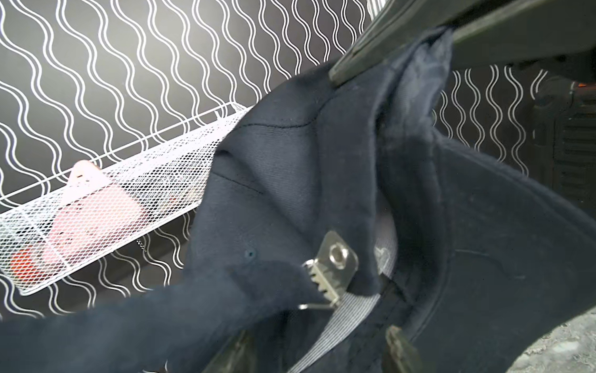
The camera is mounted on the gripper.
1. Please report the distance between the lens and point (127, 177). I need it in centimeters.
41.9 centimeters.
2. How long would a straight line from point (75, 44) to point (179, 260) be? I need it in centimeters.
40.3 centimeters.
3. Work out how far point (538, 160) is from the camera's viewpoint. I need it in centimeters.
40.9 centimeters.
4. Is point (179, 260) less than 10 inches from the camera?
Nope.
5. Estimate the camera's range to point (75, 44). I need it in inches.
19.1 inches.
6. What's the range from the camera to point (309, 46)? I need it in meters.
0.640 meters.
